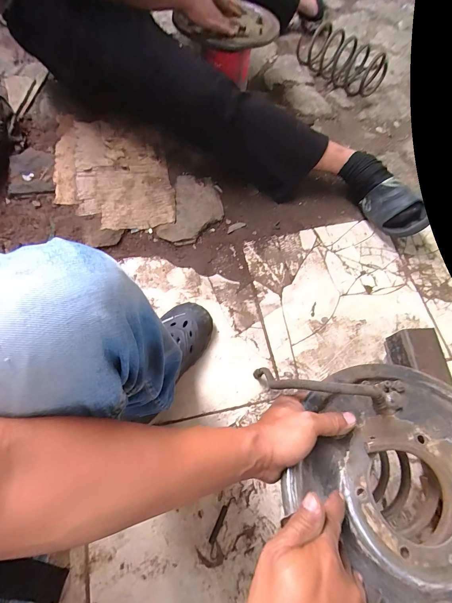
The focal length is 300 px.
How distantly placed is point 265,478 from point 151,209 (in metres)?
0.676

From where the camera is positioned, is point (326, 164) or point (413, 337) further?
point (326, 164)

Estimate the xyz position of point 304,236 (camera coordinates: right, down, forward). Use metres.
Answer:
(0.203, -0.169, 0.788)

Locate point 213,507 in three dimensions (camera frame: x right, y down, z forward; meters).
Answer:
(-0.022, 0.374, 0.552)

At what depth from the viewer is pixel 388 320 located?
0.703 metres

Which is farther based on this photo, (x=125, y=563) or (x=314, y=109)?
(x=314, y=109)

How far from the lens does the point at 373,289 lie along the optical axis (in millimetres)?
738

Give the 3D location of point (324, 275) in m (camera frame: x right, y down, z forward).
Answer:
(0.243, -0.064, 0.745)

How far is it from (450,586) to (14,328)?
42.8cm

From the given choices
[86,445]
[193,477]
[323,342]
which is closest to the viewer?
[86,445]

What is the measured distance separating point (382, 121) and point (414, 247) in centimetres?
44.6

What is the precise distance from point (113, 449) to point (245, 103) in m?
0.727

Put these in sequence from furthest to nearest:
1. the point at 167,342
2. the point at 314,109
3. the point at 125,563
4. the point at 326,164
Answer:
the point at 314,109 > the point at 326,164 > the point at 125,563 > the point at 167,342

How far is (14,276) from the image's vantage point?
19.3 centimetres

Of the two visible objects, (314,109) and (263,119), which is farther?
(314,109)

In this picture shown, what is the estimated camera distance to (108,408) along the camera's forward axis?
25.7 centimetres

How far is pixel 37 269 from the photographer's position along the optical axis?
0.198 metres

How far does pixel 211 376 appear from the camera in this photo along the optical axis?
0.653 metres

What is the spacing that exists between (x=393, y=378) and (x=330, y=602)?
245 mm

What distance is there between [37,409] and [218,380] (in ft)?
1.512

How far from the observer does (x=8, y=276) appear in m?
0.193

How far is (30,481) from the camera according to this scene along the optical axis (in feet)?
0.632

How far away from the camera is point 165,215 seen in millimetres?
782
